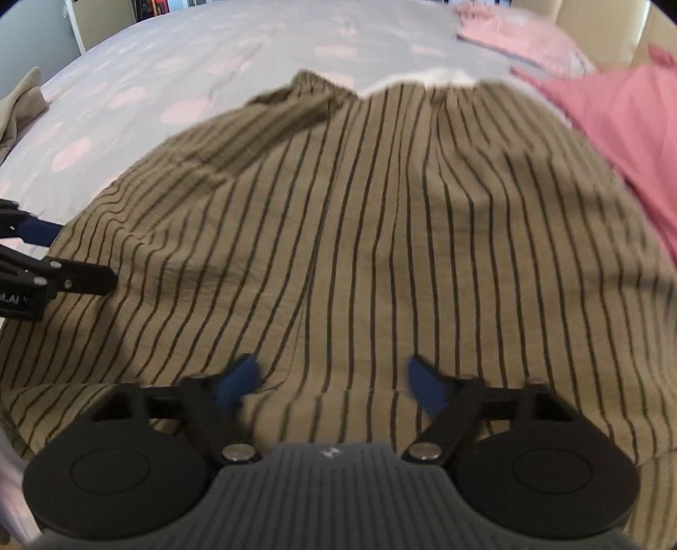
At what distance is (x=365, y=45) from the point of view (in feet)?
1.41

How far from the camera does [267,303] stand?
14.3 centimetres

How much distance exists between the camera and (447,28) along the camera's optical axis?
58.2 cm

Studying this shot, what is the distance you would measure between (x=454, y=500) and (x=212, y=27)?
0.96 m

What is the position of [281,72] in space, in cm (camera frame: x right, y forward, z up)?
(-7.5, 35.3, 28.7)

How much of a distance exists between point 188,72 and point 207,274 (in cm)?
44.1

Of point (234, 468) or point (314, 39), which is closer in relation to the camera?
point (234, 468)

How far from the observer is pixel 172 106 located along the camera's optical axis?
316mm

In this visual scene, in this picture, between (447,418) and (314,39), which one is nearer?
(447,418)

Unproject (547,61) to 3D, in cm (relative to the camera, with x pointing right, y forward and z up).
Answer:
(49.9, 47.2, 52.7)

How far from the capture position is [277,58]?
39.1 cm

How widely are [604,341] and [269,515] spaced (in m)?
0.14

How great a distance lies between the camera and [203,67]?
0.39 metres

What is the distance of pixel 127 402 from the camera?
2.68 inches

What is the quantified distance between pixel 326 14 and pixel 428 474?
92.5 centimetres

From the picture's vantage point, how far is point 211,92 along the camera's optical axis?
1.081 feet

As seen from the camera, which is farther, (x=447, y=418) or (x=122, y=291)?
(x=122, y=291)
